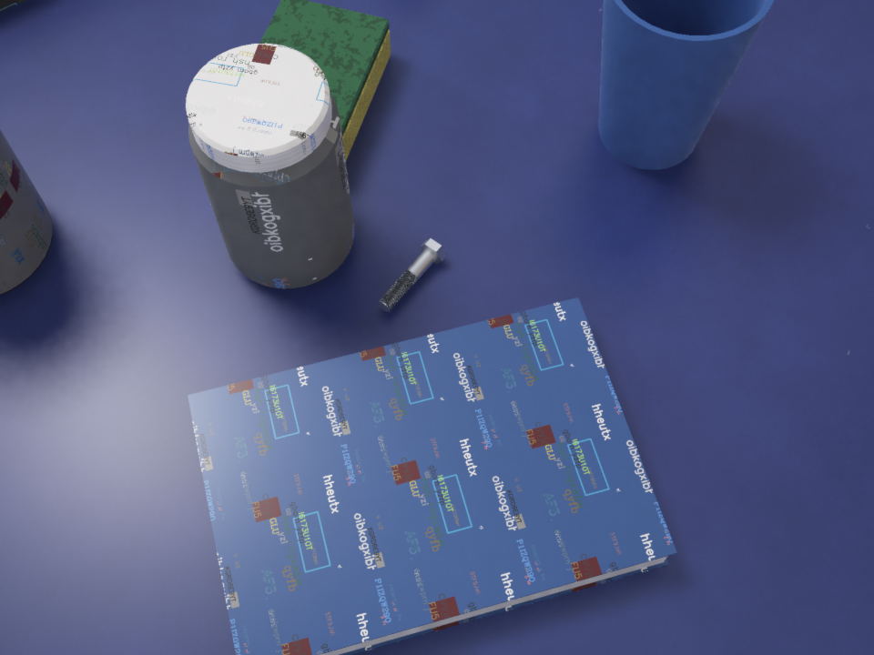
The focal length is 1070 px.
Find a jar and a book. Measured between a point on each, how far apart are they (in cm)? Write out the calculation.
Jar: at (272, 163), depth: about 45.4 cm
Book: at (422, 485), depth: about 48.0 cm
Difference across the image: about 15.5 cm
Depth difference = 48.0 - 45.4 = 2.6 cm
Distance = sqrt(difference across the image^2 + depth difference^2) = sqrt(15.5^2 + 2.6^2) = 15.7 cm
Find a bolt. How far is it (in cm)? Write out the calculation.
Location: (413, 273)
Edges: (379, 305), (440, 244)
Apparent size = sqrt((440 - 379)^2 + (305 - 244)^2) = 86 px
Actual size: about 4.5 cm
Depth = focal length * actual size / apparent size = 1070 * 4.5 / 86 = 56.0 cm
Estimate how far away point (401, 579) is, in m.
0.461
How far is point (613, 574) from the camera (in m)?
0.476
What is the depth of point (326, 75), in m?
0.578
